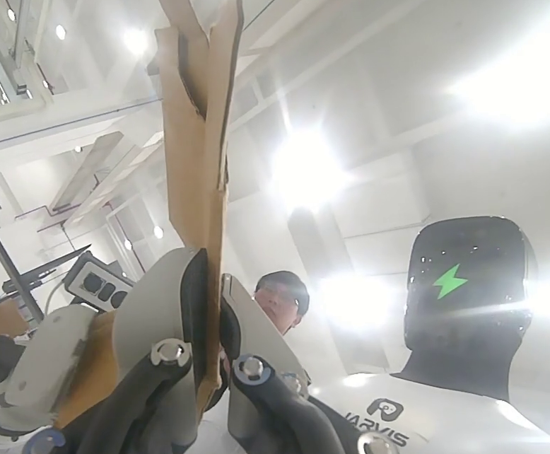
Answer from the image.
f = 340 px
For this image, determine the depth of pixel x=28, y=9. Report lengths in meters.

4.942 m

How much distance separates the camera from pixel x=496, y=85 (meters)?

4.151 m

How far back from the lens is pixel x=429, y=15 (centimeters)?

422.9 cm

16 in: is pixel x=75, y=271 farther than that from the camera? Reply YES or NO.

NO

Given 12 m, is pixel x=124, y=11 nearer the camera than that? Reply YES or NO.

YES

